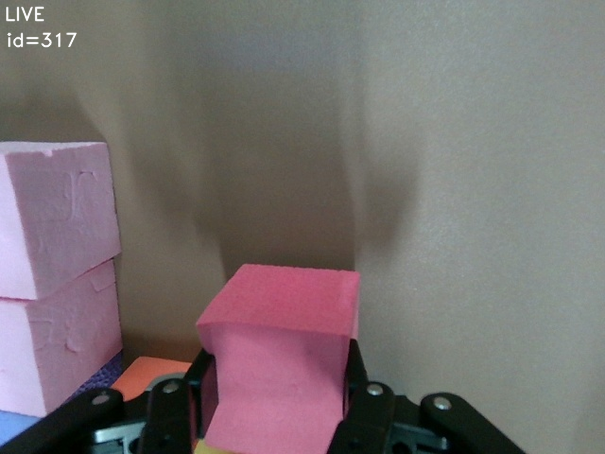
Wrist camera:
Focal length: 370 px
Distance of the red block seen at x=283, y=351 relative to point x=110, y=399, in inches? 2.2 inches
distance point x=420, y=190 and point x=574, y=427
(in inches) 6.2 inches
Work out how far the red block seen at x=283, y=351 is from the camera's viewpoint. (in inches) 5.2 inches
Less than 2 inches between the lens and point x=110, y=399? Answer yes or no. No
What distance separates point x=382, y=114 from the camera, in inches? 6.6 inches
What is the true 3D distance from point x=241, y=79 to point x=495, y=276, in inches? 6.2 inches
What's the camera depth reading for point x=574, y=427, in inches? 7.8 inches
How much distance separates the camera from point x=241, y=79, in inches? 6.8 inches
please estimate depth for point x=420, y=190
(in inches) 6.9 inches
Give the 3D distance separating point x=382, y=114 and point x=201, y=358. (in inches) 5.1 inches
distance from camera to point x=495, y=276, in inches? 7.1 inches
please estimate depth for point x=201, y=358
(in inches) 5.5 inches
